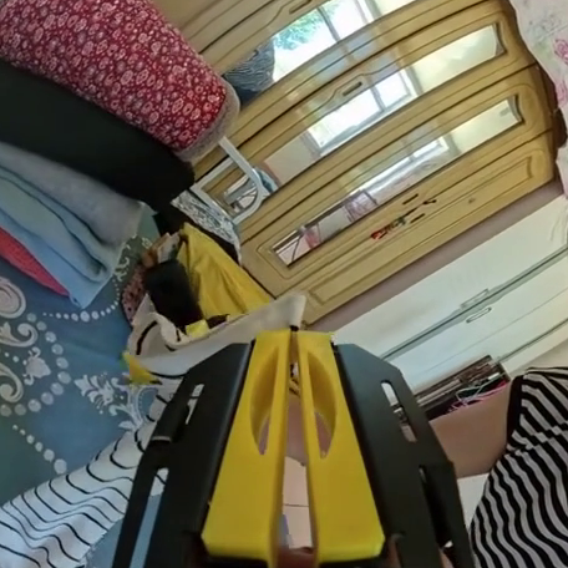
<question>Estimate how far pixel column 283, row 146 lies from pixel column 391, row 252 in the physical scene. Give it in m. Leave out the unit.</question>
<answer>1.08</answer>
<question>Need the farther of pixel column 81, row 390 and pixel column 505, row 171 from the camera.</question>
<answer>pixel column 505, row 171</answer>
<question>Guess how far pixel column 49, row 252 is from the lens. Give it in m. Leave out the unit.</question>
<answer>0.51</answer>
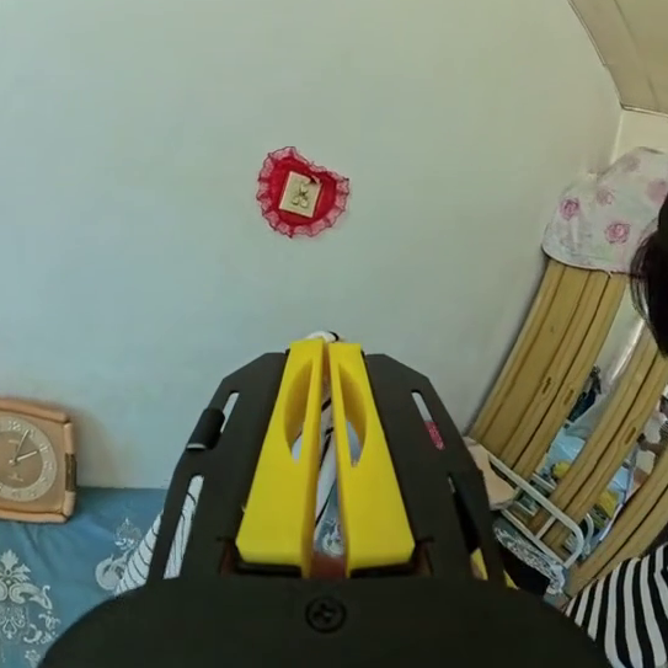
<question>Estimate how far pixel column 568, row 273 lies from pixel column 185, row 381 in the physical scene. Give it in m. Leave out the unit.</question>
<answer>2.17</answer>
<question>Need the farther of pixel column 193, row 244 and pixel column 568, row 273 from the camera.</question>
<answer>pixel column 568, row 273</answer>
<question>Guess how far pixel column 518, row 119 is from the lens. Give it in m. Leave out the unit.</question>
<answer>1.45</answer>
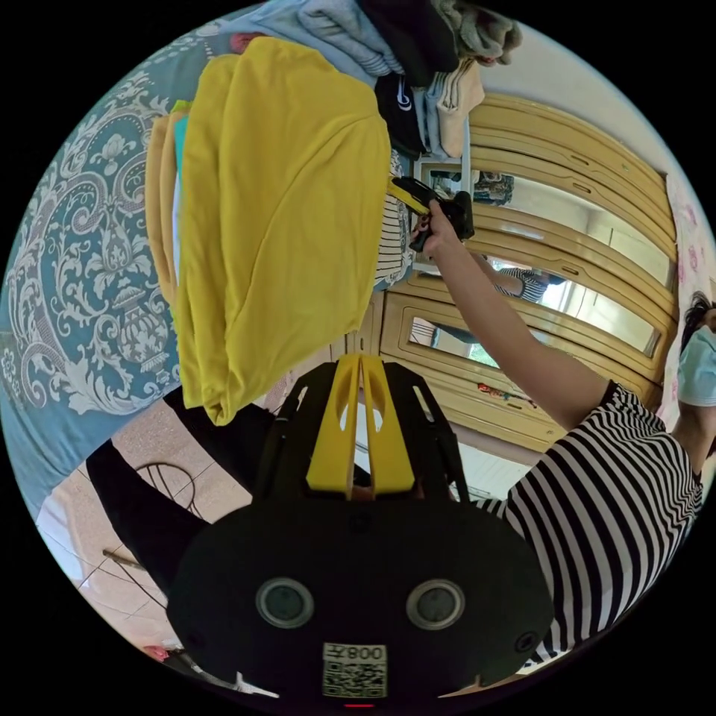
<question>Estimate how far pixel column 412, row 541 lies from pixel column 269, row 512 in the physical scene. Give it in m. Leave out the unit.</question>
<answer>0.04</answer>
<question>Guess how far pixel column 269, row 512 is from the lens. Give it in m. Leave out the unit.</question>
<answer>0.05</answer>
